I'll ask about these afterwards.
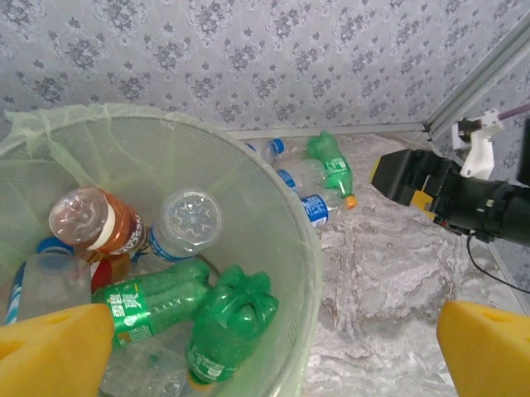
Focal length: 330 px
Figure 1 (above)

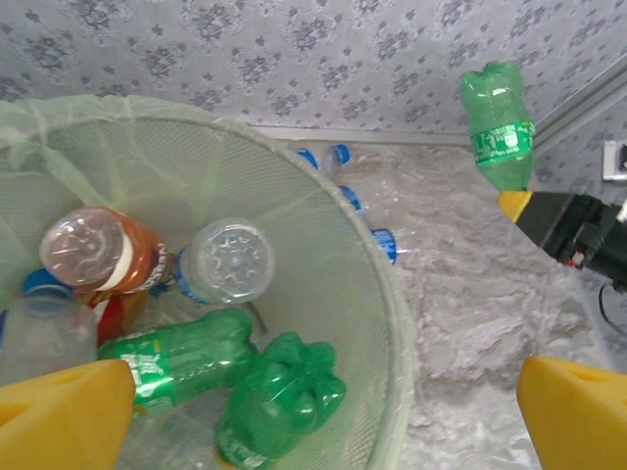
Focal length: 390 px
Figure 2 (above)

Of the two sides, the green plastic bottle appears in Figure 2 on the right.
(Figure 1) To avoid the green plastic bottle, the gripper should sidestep right.
